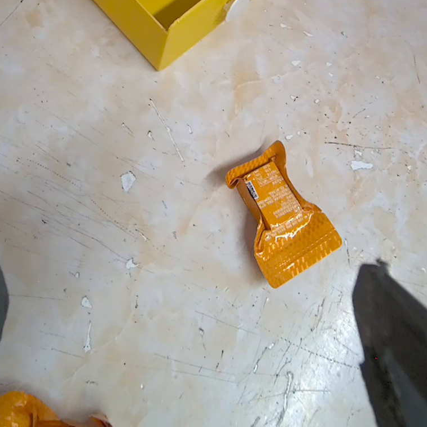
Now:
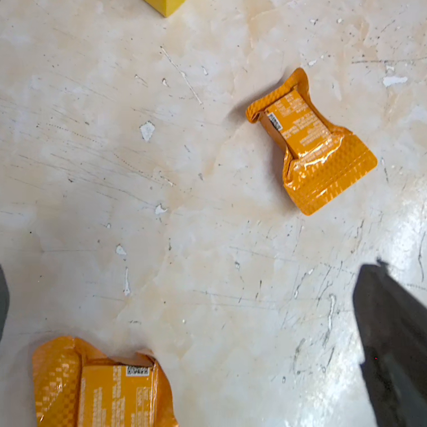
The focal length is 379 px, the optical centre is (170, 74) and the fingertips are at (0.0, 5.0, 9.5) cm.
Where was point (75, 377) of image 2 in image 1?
out of view
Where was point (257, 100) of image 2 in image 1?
[237, 166]
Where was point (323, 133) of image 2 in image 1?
[295, 207]
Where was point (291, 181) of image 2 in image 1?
[261, 251]
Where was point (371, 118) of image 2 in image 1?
[338, 198]
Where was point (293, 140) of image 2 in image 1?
[267, 211]
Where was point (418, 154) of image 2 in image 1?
[377, 239]
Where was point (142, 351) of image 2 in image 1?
[96, 416]
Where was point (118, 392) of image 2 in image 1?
out of view
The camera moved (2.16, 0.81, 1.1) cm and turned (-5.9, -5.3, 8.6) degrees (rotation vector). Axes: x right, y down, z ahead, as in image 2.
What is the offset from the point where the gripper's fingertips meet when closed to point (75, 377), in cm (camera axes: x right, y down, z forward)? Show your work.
In image 1: out of view, so can't triangulate
Estimated depth ≈ 21.3 cm
Right of the camera ≈ -5.3 cm
Down from the camera ≈ 16.0 cm
From the fingertips = (right, down, depth) - fingertips = (-5.3, 16.0, 21.3) - (0.0, 5.0, 9.5) = (-5.3, 11.0, 11.8) cm
Would the fingertips close on that exact spot? no
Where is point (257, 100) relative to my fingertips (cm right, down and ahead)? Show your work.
In image 1: (237, 166)
Lens distortion: small
Corrected for the turn = (237, 166) rotated by (5.9, 5.3, -8.6) degrees = (282, 114)
Shift in x = 282 - 257 = 25 px
Pixels from centre = 282 - 170 = 112 px
Depth = (focal length * move right - pixels from centre * move ahead) / shift = (379 * 2.16 - 112 * 1.1) / 25 = (818.64 - 123.2) / 25 = 695.44 / 25 = 27.8 cm
Right of the camera = (x - centre x) * depth / focal length = (257 - 170) * 27.8 / 379 = 6.4 cm
Down from the camera = (y - centre y) * depth / focal length = (100 - 74) * 27.8 / 379 = 1.9 cm
From the fingertips = (right, down, depth) - fingertips = (6.4, 1.9, 27.8) - (0.0, 5.0, 9.5) = (6.4, -3.1, 18.3) cm
Would the fingertips close on that exact spot? no
